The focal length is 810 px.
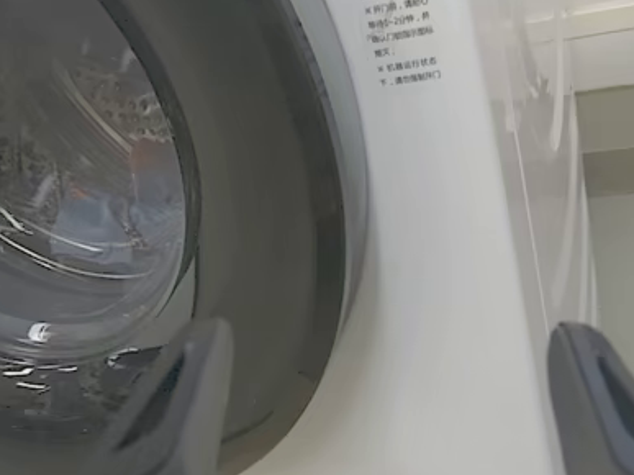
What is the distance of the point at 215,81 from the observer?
338mm

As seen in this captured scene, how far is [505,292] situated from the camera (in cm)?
38.8

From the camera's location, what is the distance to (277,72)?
32.0 cm

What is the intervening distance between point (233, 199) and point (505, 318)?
14.6 centimetres

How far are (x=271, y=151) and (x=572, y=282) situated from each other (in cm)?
31.4

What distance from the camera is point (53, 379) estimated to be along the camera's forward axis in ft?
1.609

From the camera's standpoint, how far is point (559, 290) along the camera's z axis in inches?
19.12

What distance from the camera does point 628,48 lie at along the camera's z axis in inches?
41.87

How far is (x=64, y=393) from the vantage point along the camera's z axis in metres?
0.485

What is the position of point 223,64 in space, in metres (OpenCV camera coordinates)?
(-0.038, -0.071, 0.331)

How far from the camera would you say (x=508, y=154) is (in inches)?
14.56

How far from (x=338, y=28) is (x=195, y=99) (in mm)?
69

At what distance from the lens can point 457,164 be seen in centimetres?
36.1

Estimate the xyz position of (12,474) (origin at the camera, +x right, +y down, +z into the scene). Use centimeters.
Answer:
(-19.1, 14.9, 52.0)

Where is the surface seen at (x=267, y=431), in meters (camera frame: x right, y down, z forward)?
(-0.025, 0.099, 0.415)

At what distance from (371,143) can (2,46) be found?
0.775 feet
